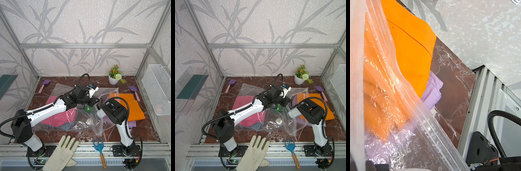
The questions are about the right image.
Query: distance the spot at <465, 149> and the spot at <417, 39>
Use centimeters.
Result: 23.8
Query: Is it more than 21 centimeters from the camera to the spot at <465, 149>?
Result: yes
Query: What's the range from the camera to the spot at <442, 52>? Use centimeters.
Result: 55.7
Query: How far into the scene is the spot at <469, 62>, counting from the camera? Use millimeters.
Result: 670
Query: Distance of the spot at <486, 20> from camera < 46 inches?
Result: yes
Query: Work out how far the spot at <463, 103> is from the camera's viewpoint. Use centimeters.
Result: 53.4
